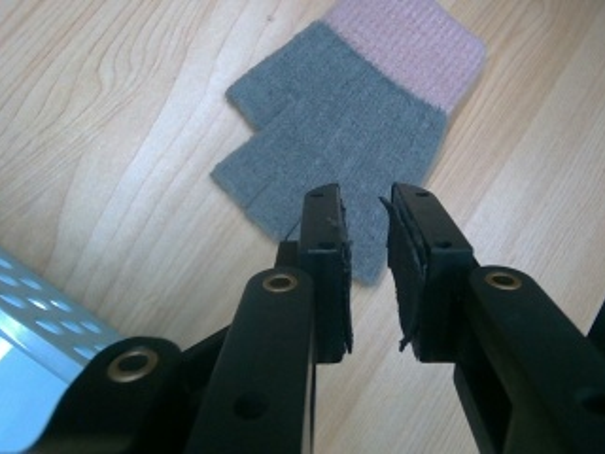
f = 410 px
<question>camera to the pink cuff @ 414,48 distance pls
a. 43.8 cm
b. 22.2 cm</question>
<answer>b</answer>
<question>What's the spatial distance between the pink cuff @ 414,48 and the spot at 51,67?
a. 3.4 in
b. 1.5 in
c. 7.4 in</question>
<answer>c</answer>
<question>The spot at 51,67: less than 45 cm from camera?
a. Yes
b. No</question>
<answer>a</answer>
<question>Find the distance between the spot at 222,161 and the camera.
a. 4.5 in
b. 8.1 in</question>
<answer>b</answer>
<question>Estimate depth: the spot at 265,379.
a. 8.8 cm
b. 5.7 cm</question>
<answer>b</answer>
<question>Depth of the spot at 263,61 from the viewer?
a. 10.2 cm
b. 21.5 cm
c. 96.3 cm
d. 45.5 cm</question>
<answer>b</answer>
